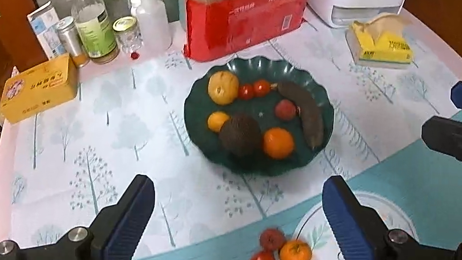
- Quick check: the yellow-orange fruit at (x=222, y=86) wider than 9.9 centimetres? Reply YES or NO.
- NO
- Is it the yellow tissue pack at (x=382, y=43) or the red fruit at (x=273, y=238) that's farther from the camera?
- The yellow tissue pack
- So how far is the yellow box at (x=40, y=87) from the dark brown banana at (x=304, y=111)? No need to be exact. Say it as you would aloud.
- Forty-nine centimetres
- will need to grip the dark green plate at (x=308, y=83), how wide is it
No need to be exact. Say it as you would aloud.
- Twenty-four centimetres
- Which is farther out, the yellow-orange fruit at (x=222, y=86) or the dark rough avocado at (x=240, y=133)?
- The yellow-orange fruit
